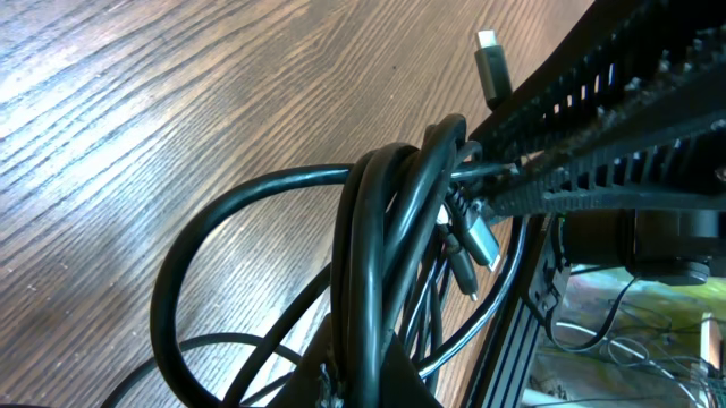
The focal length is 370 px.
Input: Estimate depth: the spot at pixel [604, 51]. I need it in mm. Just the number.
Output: 102
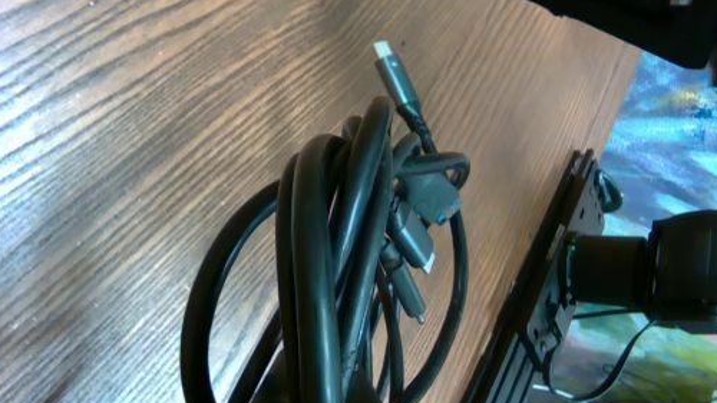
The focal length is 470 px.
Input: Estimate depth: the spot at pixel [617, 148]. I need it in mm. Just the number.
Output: 997
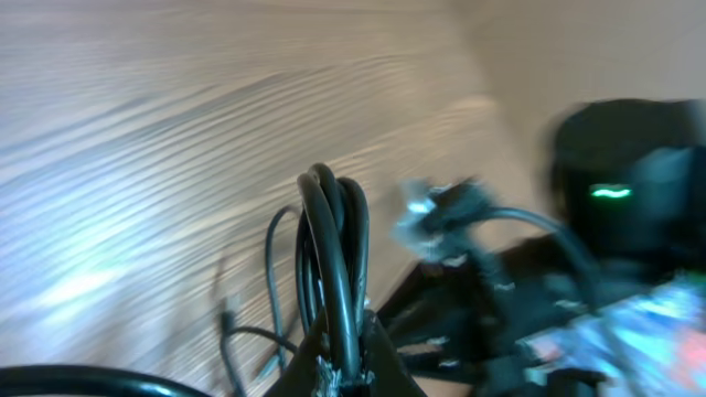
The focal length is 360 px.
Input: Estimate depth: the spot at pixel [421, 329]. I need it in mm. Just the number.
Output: 218
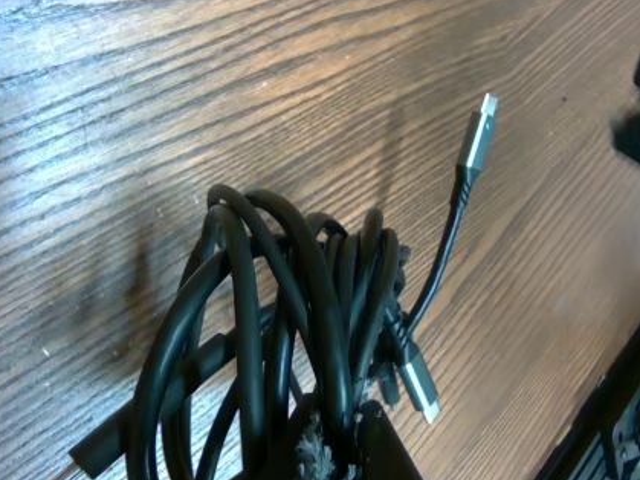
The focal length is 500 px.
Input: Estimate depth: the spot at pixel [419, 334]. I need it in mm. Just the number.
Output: 252
